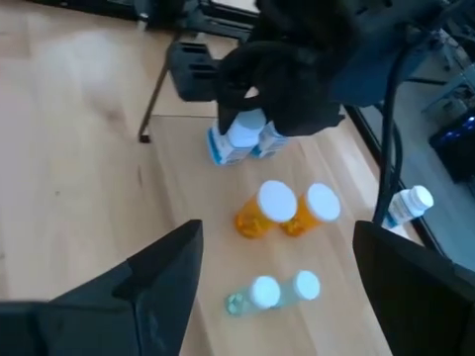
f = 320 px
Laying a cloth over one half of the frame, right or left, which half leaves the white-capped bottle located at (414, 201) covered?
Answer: Right
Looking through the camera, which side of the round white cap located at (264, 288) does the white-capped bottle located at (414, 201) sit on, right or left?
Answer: Right
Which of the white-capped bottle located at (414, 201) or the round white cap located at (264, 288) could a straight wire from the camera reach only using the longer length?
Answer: The white-capped bottle
